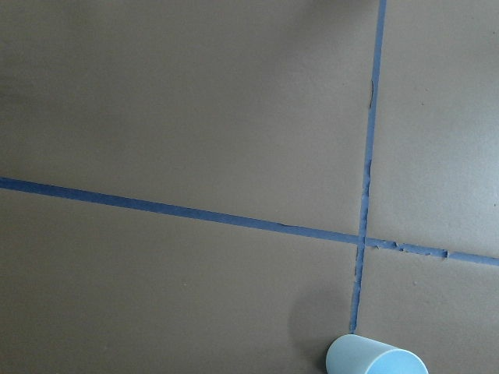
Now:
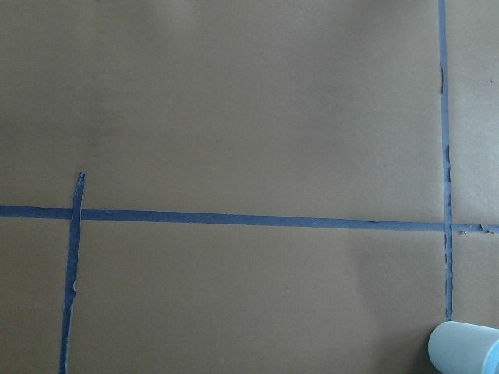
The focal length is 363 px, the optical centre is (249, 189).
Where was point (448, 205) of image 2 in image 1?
[364, 218]
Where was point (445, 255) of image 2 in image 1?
[355, 267]
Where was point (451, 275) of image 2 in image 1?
[359, 288]
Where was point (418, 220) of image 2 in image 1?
[331, 230]
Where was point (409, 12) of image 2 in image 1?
[347, 27]
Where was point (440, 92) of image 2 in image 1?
[369, 107]
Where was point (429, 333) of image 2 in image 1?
[329, 345]
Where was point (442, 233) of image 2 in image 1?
[354, 245]
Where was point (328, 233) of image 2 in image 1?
[236, 231]
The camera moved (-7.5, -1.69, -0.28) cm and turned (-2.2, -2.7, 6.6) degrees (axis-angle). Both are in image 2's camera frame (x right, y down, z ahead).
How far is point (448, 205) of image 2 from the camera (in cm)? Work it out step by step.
Match in image 1: (364, 218)
Lens distortion: small
Corrected for the turn = (364, 218) rotated by (2.2, 2.7, -6.6) degrees = (385, 190)
Parallax in x = 385 - 448 = -63 px
Pixels from centre = 385 - 249 = 136 px
Depth = (focal length · move right - pixels from centre · move ahead) / parallax = (363 · (-7.5) - 136 · (-0.28)) / (-63) = (-2722.5 - (-38.08)) / (-63) = -2684.42 / (-63) = 42.6 cm
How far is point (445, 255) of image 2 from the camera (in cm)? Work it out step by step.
Match in image 1: (355, 267)
Lens distortion: small
Corrected for the turn = (355, 267) rotated by (2.2, 2.7, -6.6) degrees = (381, 240)
Parallax in x = 381 - 445 = -64 px
Pixels from centre = 381 - 249 = 132 px
Depth = (focal length · move right - pixels from centre · move ahead) / parallax = (363 · (-7.5) - 132 · (-0.28)) / (-64) = (-2722.5 - (-36.96)) / (-64) = -2685.54 / (-64) = 42.0 cm
